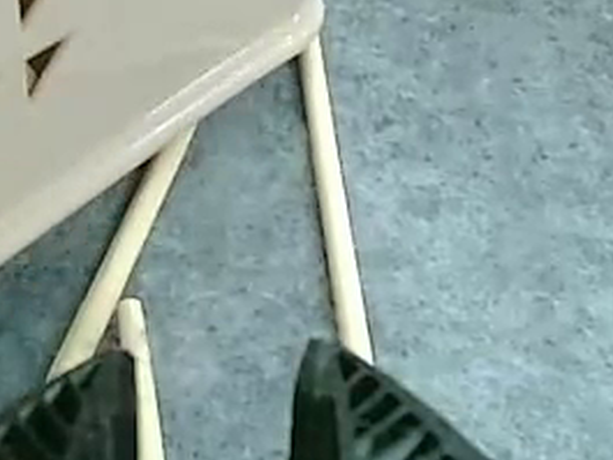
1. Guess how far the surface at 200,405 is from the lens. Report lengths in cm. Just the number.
19.8
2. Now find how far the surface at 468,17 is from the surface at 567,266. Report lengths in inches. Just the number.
3.1
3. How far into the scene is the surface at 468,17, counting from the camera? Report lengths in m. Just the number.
0.280
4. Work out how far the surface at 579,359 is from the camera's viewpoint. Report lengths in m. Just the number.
0.226
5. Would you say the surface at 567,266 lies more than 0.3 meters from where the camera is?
no
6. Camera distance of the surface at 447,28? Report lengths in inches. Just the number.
10.8
